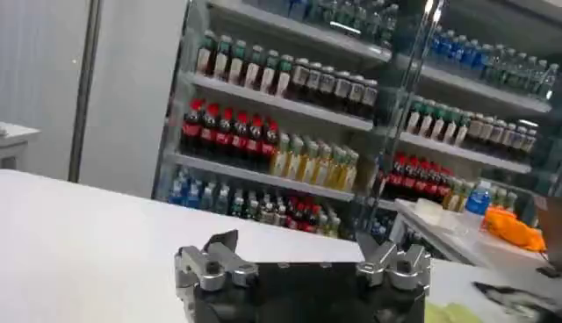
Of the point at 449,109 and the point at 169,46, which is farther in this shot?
the point at 169,46

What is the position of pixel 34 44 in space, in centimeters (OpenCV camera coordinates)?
(-144.1, -70.5, 167.9)

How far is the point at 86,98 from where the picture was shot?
1.748 metres

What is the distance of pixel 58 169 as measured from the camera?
5.956ft

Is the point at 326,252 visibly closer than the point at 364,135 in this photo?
Yes

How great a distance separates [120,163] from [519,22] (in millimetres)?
2411

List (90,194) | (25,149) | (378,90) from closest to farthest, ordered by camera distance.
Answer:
(90,194)
(25,149)
(378,90)

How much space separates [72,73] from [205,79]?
1.052m

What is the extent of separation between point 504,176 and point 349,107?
1.133 meters

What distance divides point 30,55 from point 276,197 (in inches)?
65.54

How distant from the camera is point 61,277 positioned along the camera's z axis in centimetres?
35.3

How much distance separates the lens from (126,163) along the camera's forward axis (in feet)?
6.121

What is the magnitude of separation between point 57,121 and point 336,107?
1.690 metres

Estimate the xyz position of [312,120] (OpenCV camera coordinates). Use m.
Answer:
(0.174, -0.256, 1.670)

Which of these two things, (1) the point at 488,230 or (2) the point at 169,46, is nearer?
(1) the point at 488,230

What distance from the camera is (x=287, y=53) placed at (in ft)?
5.113

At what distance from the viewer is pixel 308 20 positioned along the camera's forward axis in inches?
53.45

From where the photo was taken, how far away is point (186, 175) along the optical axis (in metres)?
1.545

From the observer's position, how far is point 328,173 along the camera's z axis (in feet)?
4.709

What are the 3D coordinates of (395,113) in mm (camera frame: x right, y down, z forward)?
(506, -230, 1288)

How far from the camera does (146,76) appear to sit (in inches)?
69.67

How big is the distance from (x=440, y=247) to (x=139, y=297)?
3.306 feet

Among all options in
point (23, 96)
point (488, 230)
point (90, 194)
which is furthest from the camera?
point (23, 96)
